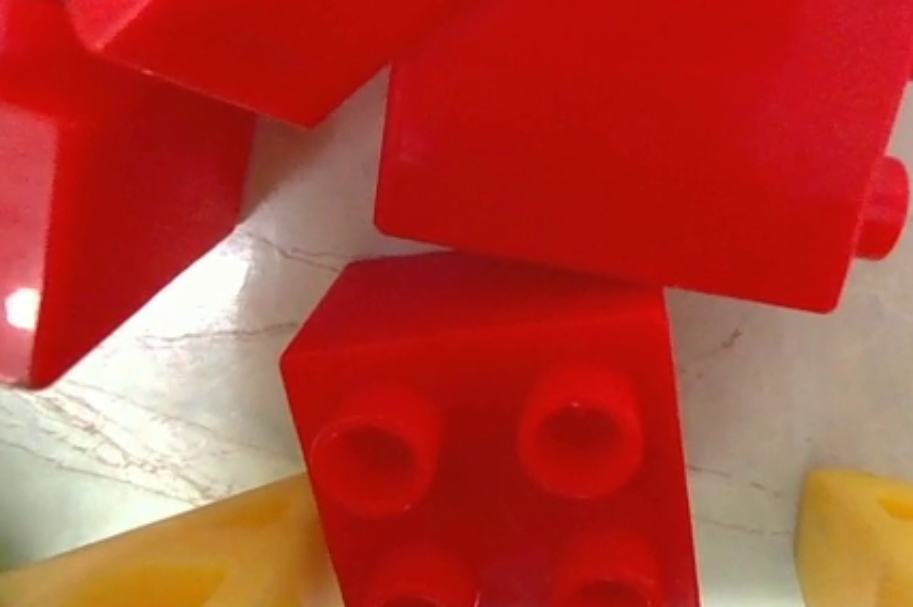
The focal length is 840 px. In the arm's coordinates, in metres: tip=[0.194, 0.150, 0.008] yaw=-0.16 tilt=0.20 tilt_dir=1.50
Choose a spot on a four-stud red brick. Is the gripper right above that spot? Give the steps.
Four-stud red brick: at (499, 458)
Where the gripper would land: (585, 509)
Offset right in the picture ≈ -0.006 m
Offset up in the picture ≈ 0.019 m
Picture right, in the arm's axes = (cos(yaw), sin(yaw)) = (cos(-0.16), sin(-0.16)) = (0.987, -0.159)
Picture up, in the arm's axes = (-sin(yaw), cos(yaw)) = (0.159, 0.987)
Move = offset right × picture right + offset up × picture up = -0.006 × (0.987, -0.159) + 0.019 × (0.159, 0.987) = (-0.003, 0.020) m
Goal = tip + move = (0.194, 0.150) + (-0.003, 0.020) = (0.191, 0.170) m
Distance to move = √((-0.003)² + 0.020²) = 0.02022 m
Lined up (within 0.02 m)? 0.02022 ≥ 0.02, so no
